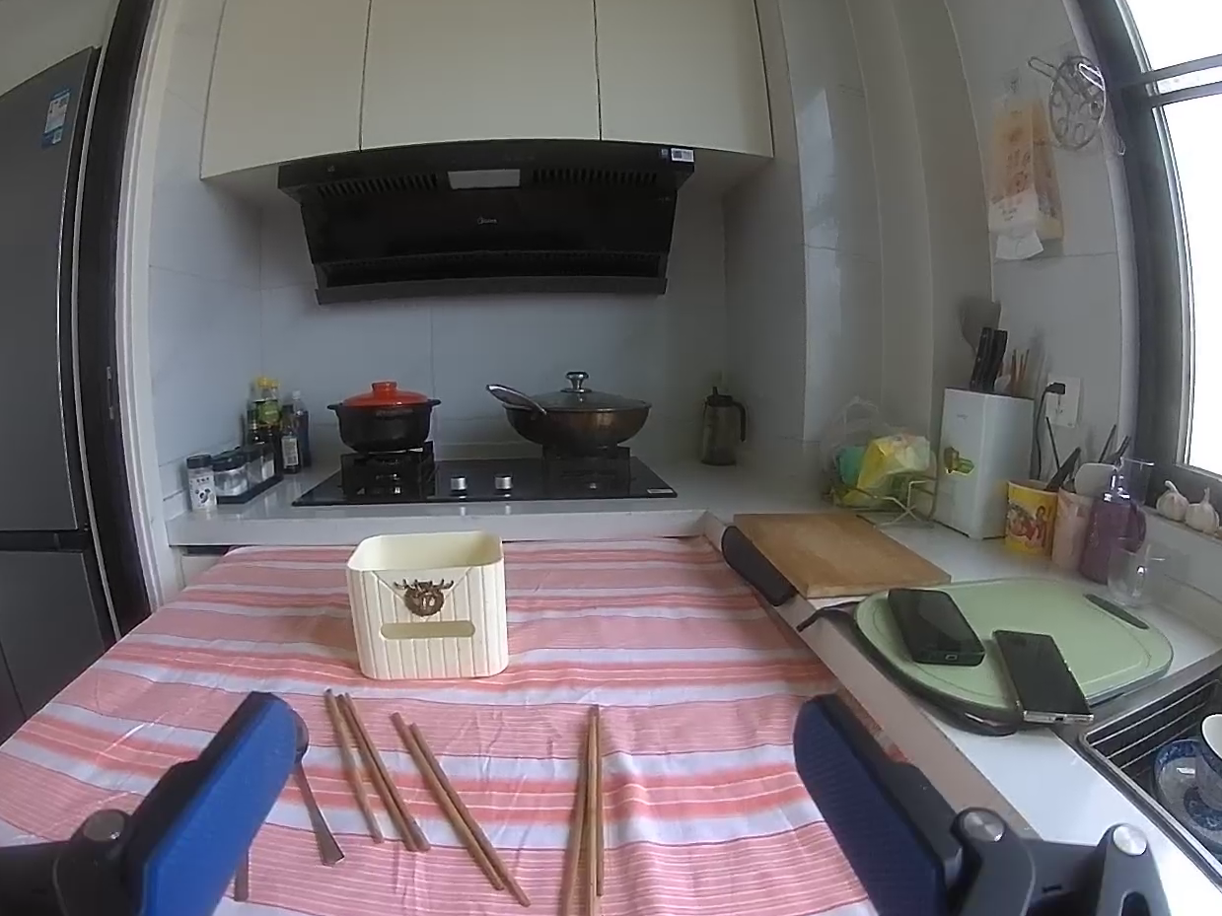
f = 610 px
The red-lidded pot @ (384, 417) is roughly 21 cm across.
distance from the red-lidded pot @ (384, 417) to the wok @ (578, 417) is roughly 41 cm
